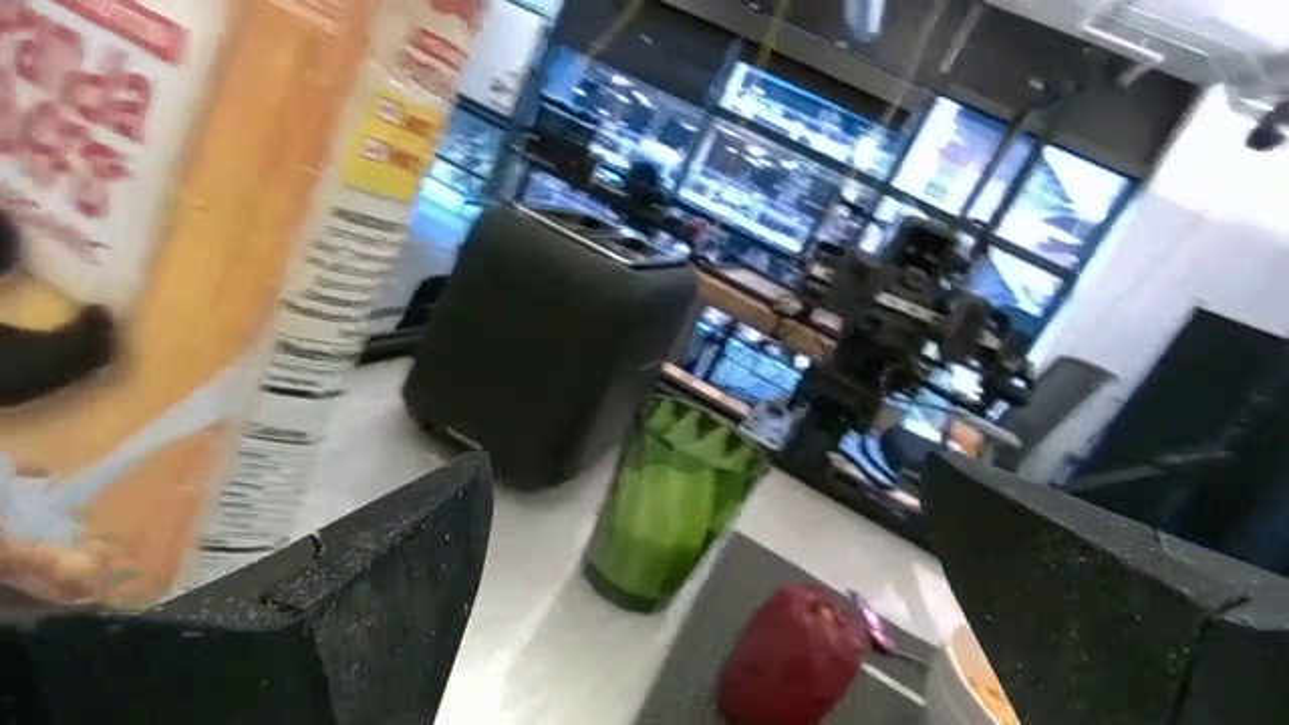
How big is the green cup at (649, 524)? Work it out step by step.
True size ≈ 13.4 cm
Opposite edges: (603, 596), (719, 419)
Size in pixels = √((719 - 603)² + (596 - 419)²) = 212 px
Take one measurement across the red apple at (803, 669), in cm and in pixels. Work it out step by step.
True size ≈ 5.9 cm
Opposite edges: (739, 637), (847, 691)
Size in pixels = √((847 - 739)² + (691 - 637)²) = 121 px
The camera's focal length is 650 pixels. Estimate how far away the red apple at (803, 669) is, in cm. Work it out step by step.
Distance from the camera = focal length × true size / size in pixels = 650 × 5.9 / 121 = 31.7 cm
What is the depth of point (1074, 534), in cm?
7.4
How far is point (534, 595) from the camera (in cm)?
38.2
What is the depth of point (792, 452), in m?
0.743
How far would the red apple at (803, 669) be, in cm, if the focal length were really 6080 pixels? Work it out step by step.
Distance from the camera = focal length × true size / size in pixels = 6080 × 5.9 / 121 = 296.5 cm
